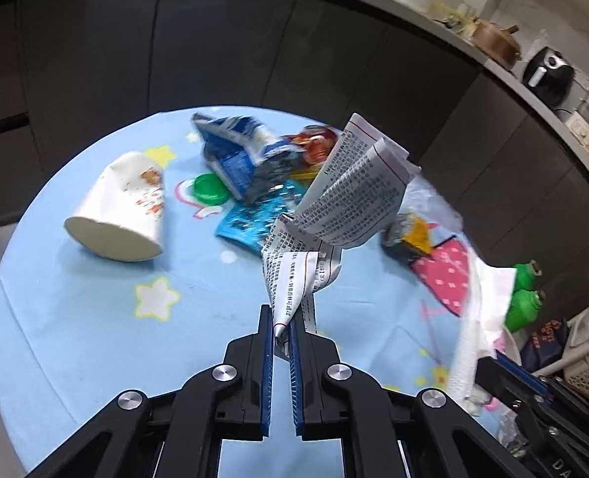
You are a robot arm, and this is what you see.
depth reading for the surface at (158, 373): 18 cm
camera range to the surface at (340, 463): 18 cm
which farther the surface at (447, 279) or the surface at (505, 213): the surface at (505, 213)
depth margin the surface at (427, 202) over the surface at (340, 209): 19 cm
